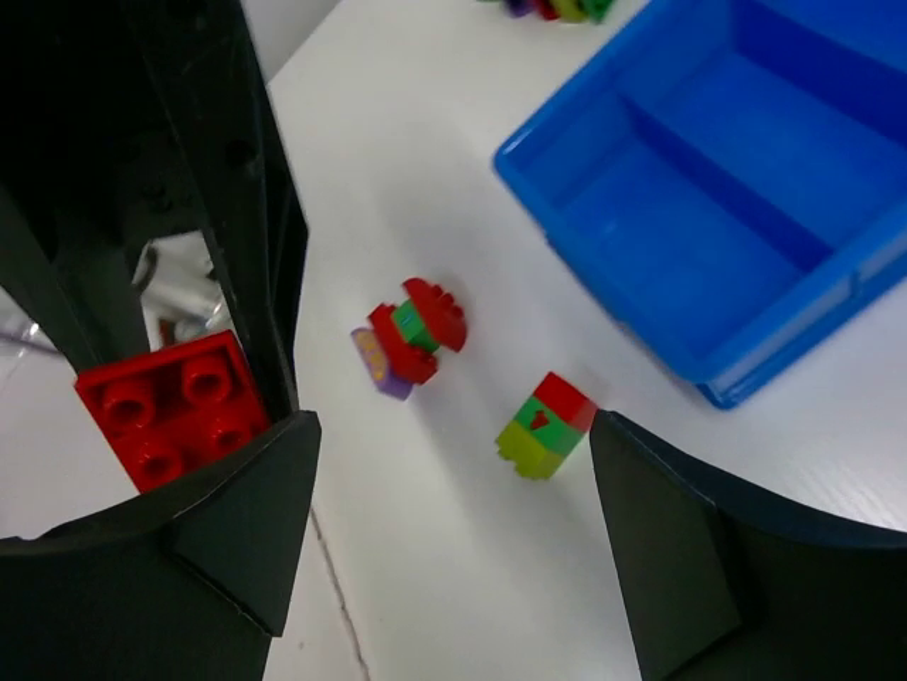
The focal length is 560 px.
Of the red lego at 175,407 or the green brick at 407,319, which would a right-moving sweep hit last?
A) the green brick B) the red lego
A
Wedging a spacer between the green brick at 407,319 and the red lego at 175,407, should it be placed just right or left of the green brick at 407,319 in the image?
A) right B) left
B
